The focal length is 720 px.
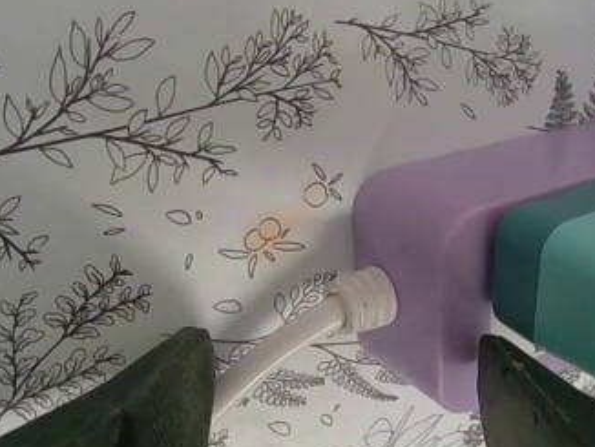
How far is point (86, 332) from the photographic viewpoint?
141 mm

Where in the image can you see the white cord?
(289, 342)

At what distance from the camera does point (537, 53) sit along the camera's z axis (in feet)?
0.58

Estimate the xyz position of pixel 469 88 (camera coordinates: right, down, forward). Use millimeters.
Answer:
(41, -32, 168)

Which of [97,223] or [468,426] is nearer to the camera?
[97,223]

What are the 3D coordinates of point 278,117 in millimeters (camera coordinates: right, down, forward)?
(-4, -21, 147)

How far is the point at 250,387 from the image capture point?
16.3cm

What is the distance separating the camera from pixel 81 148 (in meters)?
0.13

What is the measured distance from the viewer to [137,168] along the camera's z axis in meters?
0.14

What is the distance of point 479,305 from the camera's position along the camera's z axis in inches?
5.72

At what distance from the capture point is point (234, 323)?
15.6 centimetres

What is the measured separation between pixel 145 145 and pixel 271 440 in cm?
7.9

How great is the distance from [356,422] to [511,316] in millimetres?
60

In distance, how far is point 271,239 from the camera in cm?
15.4

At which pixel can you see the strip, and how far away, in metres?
(480, 243), 0.141 metres

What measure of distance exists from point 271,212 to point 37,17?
5.8 centimetres

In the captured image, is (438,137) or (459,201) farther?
(438,137)

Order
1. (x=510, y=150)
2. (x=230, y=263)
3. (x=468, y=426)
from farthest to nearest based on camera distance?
(x=468, y=426)
(x=510, y=150)
(x=230, y=263)
